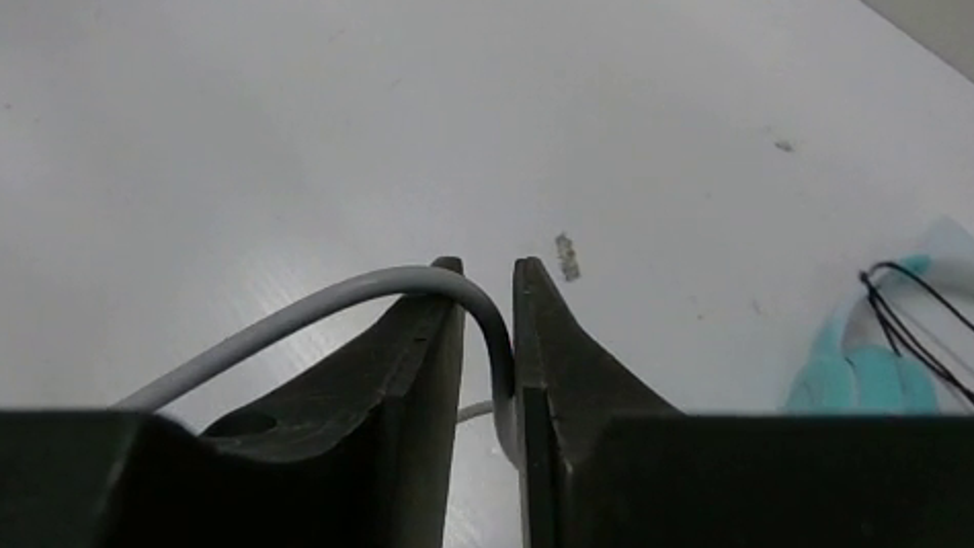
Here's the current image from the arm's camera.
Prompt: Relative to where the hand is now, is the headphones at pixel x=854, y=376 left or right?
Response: Right.

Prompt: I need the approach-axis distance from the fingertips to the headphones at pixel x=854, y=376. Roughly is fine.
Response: 0.09 metres.

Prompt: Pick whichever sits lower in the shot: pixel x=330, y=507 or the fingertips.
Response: Pixel x=330, y=507.

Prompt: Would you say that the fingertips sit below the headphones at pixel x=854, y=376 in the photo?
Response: No.

